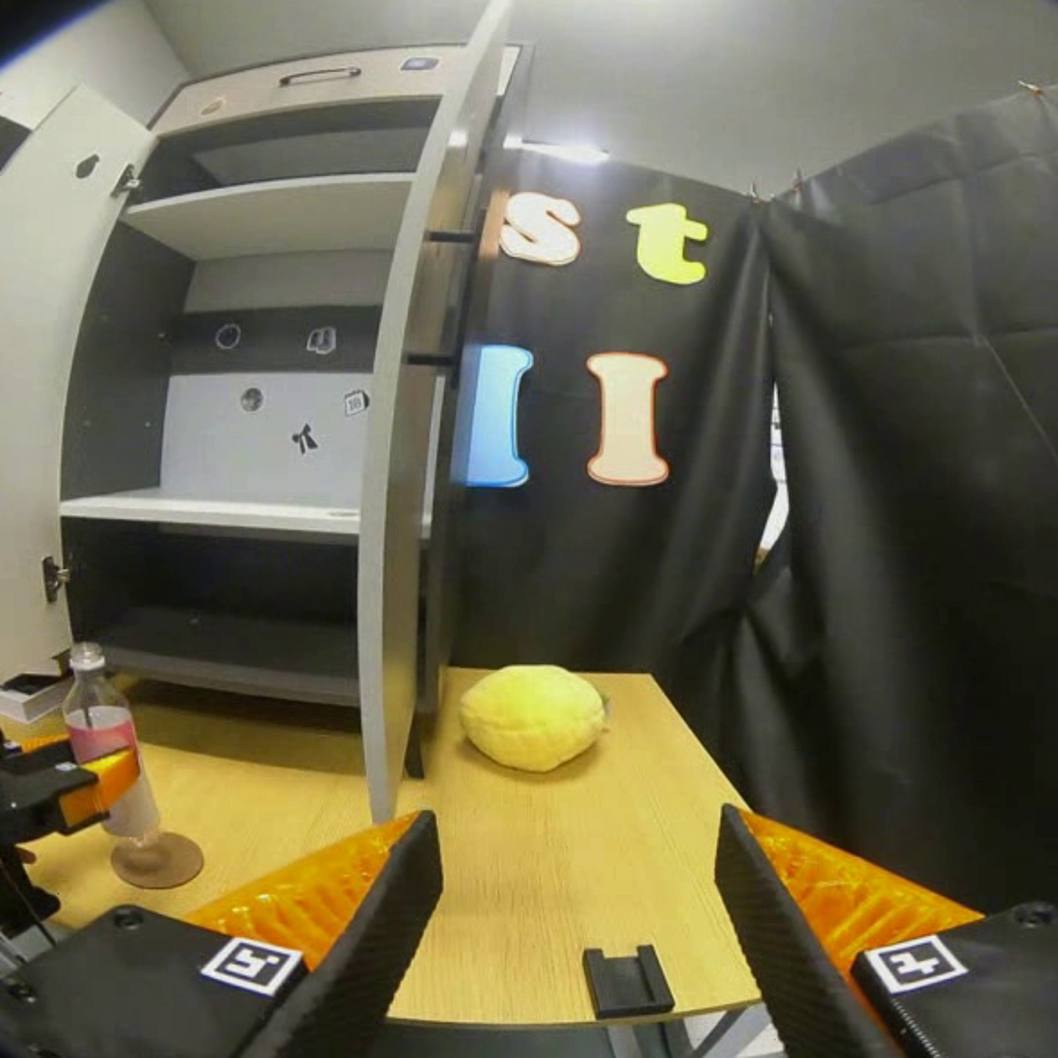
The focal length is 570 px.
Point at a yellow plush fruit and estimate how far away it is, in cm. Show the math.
Location: (530, 710)
Opposite edges: (462, 718), (604, 718)
Size in the image = 604 - 462 = 142 px
True size ≈ 17.9 cm
Distance = focal length × true size / size in the image = 570 × 17.9 / 142 = 71.9 cm
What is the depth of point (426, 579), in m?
0.563
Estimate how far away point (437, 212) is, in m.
0.297
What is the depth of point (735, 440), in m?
1.084
